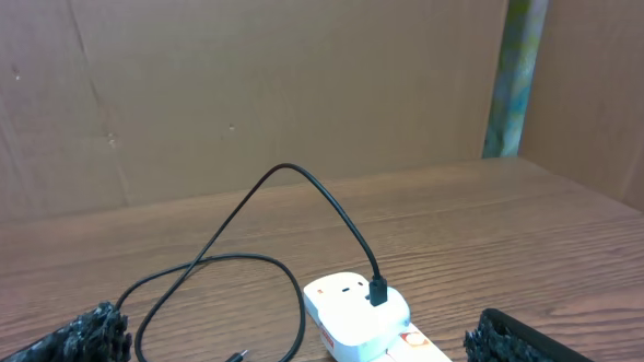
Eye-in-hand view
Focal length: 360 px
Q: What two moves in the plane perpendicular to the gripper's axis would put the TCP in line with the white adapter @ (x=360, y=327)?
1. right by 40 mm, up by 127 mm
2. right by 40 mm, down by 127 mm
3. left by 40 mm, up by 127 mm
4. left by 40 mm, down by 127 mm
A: 2. right by 40 mm, down by 127 mm
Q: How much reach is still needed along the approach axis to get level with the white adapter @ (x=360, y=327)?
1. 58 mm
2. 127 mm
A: 2. 127 mm
